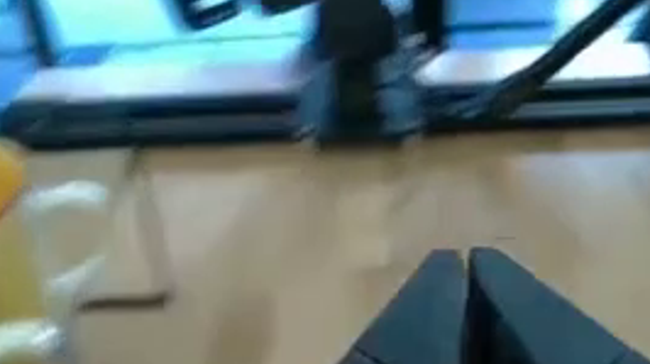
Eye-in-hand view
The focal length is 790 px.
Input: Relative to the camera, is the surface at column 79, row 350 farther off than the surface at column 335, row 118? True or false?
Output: false
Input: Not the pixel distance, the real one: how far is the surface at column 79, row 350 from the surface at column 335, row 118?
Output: 0.331 metres
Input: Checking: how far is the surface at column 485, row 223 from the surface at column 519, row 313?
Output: 0.629 metres
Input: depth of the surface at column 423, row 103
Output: 0.820 metres
